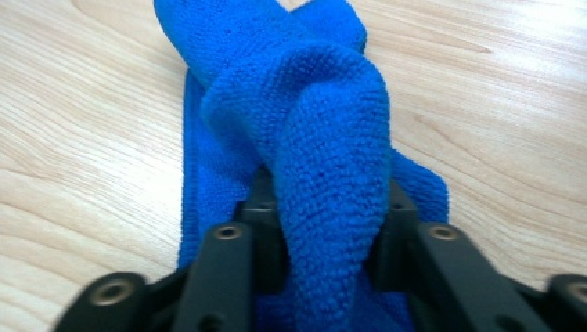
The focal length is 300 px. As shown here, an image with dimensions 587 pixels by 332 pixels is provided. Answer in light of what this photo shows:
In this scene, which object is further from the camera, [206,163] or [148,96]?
[148,96]

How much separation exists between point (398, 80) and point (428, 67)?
0.063 feet

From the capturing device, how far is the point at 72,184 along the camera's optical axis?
4.83 inches

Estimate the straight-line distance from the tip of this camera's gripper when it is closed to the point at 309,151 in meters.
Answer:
0.04

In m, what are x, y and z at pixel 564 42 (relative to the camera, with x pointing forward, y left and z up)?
(0.157, -0.142, 0.065)

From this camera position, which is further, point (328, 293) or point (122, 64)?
point (122, 64)

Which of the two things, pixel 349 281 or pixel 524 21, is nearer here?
pixel 349 281

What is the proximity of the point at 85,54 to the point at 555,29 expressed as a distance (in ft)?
0.83

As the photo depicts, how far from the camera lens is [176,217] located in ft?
0.36

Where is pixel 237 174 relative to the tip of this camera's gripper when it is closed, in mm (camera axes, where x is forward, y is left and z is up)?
(-12, 27, 3)

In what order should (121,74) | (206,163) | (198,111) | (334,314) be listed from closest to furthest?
(334,314) → (206,163) → (198,111) → (121,74)

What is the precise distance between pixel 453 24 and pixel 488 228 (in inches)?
4.59

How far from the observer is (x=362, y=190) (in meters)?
0.07

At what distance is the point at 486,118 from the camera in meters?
0.14

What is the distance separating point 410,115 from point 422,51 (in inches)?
1.71

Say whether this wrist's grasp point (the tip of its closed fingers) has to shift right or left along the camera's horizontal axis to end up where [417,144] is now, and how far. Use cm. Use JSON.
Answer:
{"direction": "right", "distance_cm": 4.5}

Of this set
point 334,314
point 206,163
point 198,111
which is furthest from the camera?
point 198,111

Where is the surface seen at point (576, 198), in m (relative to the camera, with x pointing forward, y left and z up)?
(0.116, -0.110, -0.013)

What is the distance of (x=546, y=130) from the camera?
0.13 m

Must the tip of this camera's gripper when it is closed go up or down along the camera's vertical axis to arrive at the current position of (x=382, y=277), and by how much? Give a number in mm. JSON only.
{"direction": "down", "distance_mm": 21}

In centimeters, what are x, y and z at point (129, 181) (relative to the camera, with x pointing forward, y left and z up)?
(12.3, 6.7, -0.7)

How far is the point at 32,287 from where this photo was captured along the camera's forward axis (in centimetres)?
10.4

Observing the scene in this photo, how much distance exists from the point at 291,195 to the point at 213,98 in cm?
4.0

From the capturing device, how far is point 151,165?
12.6 cm

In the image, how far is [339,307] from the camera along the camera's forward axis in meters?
0.07

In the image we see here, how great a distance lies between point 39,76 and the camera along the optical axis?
5.98 inches
